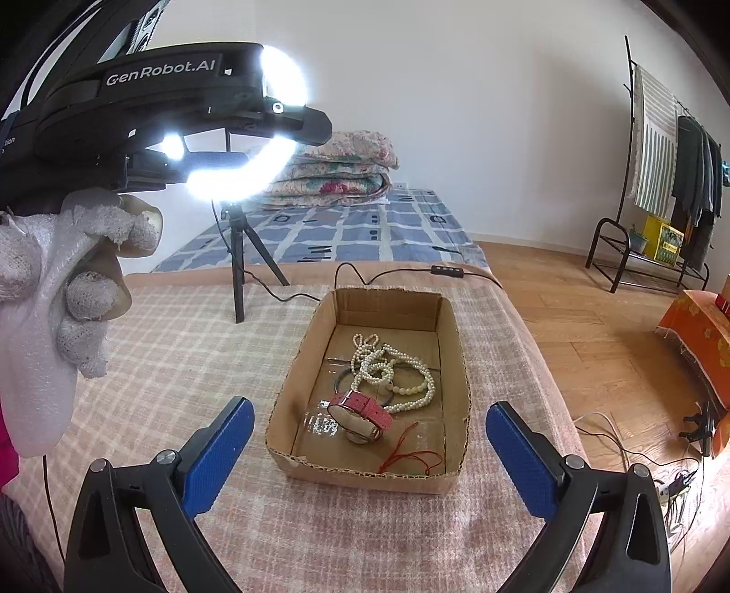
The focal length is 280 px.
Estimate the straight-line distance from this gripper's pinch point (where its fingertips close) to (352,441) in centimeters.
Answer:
16.7

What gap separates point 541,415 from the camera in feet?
0.895

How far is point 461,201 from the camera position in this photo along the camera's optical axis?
5.032 ft

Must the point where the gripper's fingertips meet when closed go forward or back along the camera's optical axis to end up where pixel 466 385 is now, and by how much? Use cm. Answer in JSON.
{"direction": "forward", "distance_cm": 12.6}

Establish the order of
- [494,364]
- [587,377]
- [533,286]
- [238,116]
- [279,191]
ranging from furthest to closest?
[533,286]
[279,191]
[587,377]
[494,364]
[238,116]

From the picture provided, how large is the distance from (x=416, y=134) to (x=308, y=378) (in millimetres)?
1518

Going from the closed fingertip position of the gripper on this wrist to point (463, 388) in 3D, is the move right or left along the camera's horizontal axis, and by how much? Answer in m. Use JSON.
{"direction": "right", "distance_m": 0.094}

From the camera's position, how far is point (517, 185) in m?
1.418

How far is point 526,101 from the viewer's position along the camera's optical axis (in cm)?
108.1

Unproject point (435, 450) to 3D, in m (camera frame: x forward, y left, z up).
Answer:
(0.256, -0.068, -0.134)

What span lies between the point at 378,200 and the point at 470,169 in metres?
0.701

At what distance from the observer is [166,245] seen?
77.8cm

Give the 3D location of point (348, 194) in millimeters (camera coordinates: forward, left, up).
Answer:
(1100, 79, 517)

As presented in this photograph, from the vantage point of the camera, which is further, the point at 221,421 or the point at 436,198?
the point at 436,198

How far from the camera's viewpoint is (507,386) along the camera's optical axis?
32.0 cm

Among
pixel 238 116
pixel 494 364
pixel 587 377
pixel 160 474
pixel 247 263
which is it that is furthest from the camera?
pixel 587 377

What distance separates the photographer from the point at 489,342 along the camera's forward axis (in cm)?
39.1

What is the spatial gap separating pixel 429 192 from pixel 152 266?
1.354 m

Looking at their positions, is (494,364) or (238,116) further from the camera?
(494,364)

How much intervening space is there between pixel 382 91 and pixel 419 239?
1.075 metres

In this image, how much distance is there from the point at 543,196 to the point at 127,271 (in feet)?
6.941

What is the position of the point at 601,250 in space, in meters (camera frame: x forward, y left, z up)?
(1.468, -1.690, 0.483)

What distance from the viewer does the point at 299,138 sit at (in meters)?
0.111

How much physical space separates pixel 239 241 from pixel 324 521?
431mm

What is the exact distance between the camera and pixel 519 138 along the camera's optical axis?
1236mm

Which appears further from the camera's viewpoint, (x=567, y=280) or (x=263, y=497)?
(x=567, y=280)

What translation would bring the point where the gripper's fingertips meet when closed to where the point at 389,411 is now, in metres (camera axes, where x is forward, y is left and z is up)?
(0.168, -0.024, -0.067)
